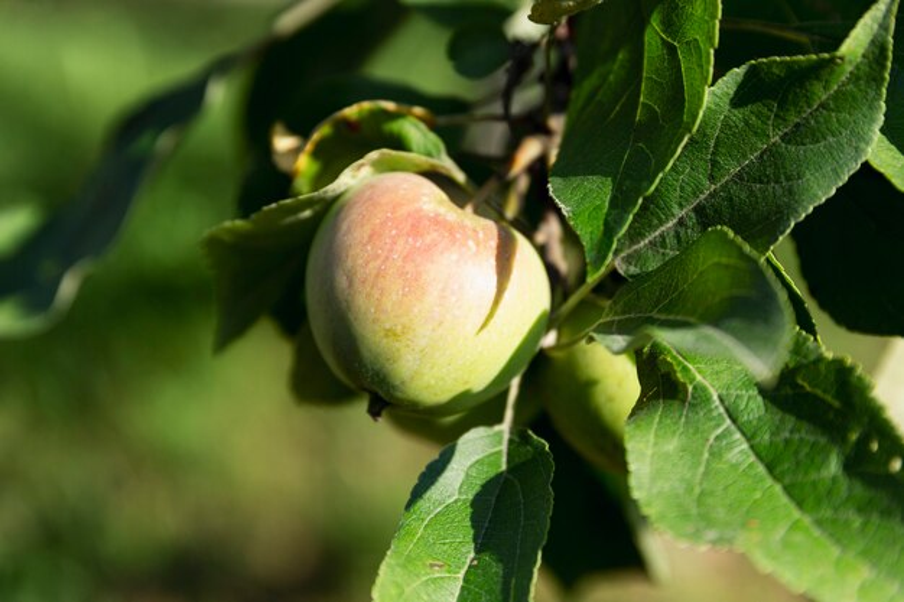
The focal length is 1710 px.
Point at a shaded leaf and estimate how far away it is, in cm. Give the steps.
Pixel: (705, 306)
Opposite edges: (608, 303), (790, 311)
Span in the image = √((790 − 608)² + (311 − 303)²) = 182 px
Actual span ≈ 3.8 cm
Distance from the camera = focal length × actual span / span in the image = 1710 × 3.8 / 182 = 35.7 cm
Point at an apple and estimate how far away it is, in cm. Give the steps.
Pixel: (423, 296)
Opposite edges: (319, 227), (524, 365)
Span in the image = √((524 − 319)² + (365 − 227)²) = 247 px
Actual span ≈ 6.0 cm
Distance from the camera = focal length × actual span / span in the image = 1710 × 6.0 / 247 = 41.5 cm
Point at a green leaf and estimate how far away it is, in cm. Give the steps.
Pixel: (285, 243)
Opposite edges: (218, 295), (412, 153)
Span in the image = √((412 − 218)² + (295 − 153)²) = 240 px
Actual span ≈ 6.4 cm
Distance from the camera = focal length × actual span / span in the image = 1710 × 6.4 / 240 = 45.6 cm
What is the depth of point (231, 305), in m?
0.469
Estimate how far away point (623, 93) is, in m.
0.406
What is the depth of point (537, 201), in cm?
49.4
